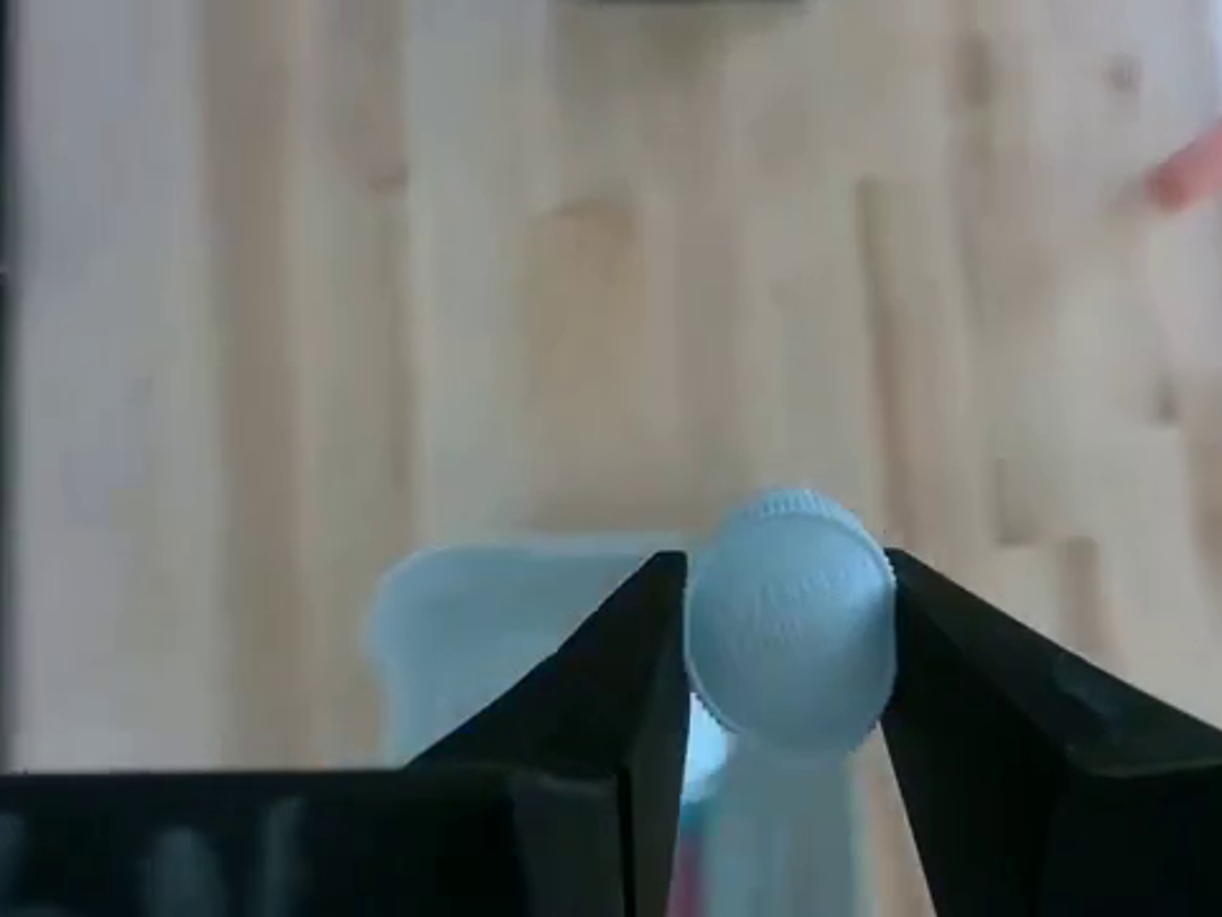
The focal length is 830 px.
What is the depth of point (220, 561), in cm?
29.2
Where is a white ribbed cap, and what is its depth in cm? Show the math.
Pixel: (790, 582)
Edges: (790, 490), (790, 755)
Span in the image = 755 - 490 = 265 px
Real span: about 2.9 cm
Depth = focal length * real span / span in the image = 830 * 2.9 / 265 = 9.1 cm
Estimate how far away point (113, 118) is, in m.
0.305
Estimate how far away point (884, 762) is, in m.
0.313
